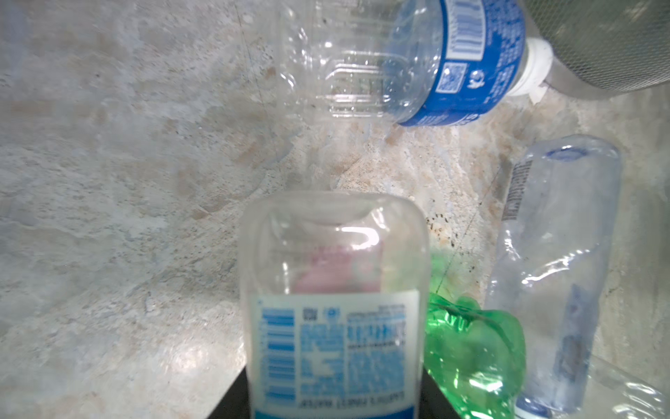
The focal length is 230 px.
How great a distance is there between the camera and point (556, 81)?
0.633 feet

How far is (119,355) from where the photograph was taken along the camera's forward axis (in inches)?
5.09

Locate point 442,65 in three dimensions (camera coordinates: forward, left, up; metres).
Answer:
(0.107, -0.051, 0.064)

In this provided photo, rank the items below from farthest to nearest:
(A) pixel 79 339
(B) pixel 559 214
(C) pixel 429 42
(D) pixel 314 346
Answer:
(B) pixel 559 214 → (A) pixel 79 339 → (C) pixel 429 42 → (D) pixel 314 346

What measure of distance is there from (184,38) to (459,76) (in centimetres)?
15.0

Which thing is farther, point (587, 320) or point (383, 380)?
point (587, 320)

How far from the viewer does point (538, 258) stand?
5.87 inches

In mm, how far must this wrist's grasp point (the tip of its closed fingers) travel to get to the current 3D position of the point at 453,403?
82

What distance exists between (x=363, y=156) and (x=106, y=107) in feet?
0.485

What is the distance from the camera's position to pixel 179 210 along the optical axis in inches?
5.33

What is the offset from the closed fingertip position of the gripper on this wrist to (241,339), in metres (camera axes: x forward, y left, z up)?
(0.050, 0.053, -0.020)

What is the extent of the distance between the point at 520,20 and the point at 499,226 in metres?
0.130

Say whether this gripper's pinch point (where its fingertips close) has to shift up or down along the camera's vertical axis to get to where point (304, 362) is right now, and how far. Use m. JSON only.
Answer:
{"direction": "up", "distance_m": 0.019}

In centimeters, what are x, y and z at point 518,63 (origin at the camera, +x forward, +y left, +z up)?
(11.5, -9.2, 6.9)

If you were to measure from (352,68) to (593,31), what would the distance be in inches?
7.07

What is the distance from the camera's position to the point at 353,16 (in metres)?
0.096

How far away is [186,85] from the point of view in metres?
0.135

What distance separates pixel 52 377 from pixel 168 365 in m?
0.054

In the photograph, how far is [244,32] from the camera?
0.466 feet

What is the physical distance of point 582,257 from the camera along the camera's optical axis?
0.140m

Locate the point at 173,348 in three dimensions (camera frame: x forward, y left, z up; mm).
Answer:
(135, 90, -72)

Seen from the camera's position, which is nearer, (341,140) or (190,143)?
(190,143)

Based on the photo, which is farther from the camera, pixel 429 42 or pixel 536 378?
pixel 536 378

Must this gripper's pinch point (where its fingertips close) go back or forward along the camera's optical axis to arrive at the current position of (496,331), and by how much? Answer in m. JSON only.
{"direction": "forward", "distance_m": 0.032}

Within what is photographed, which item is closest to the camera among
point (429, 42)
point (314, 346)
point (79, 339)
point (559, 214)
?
point (314, 346)

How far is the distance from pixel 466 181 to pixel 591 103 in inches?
5.91

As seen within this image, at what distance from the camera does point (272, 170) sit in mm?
147
